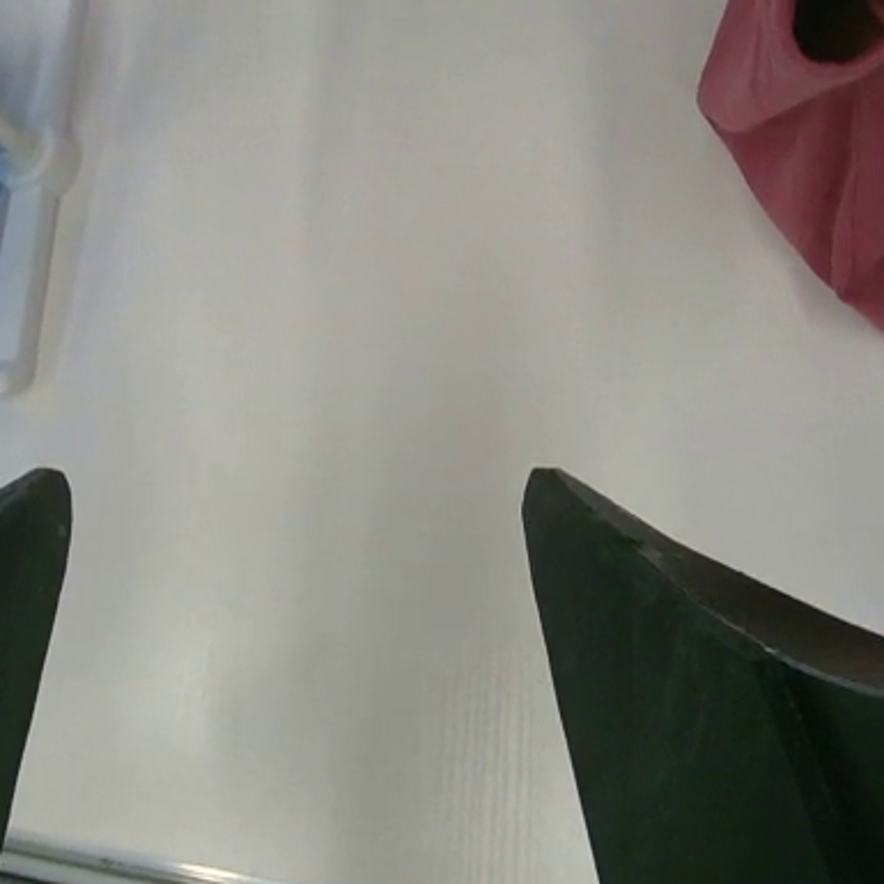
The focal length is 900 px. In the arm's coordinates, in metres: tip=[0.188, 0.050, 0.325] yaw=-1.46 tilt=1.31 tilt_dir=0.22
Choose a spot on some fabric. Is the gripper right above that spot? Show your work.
Fabric: pixel (866, 102)
Where the gripper would land: (575, 655)
Gap right in the picture ~ 0.140 m
Gap up in the picture ~ 0.166 m
Picture right, in the arm's axes = (cos(yaw), sin(yaw)) = (cos(-1.46), sin(-1.46)) = (0.111, -0.994)
Picture up, in the arm's axes = (-sin(yaw), cos(yaw)) = (0.994, 0.111)
Move = gap right * picture right + gap up * picture up = 0.140 * (0.111, -0.994) + 0.166 * (0.994, 0.111) = (0.181, -0.121) m
New position = tip + move = (0.188, 0.050) + (0.181, -0.121) = (0.369, -0.071) m
Length of the move = sqrt(0.181**2 + (-0.121)**2) = 0.218 m
Lined up (within 0.02 m)? 0.218 >= 0.02, so no
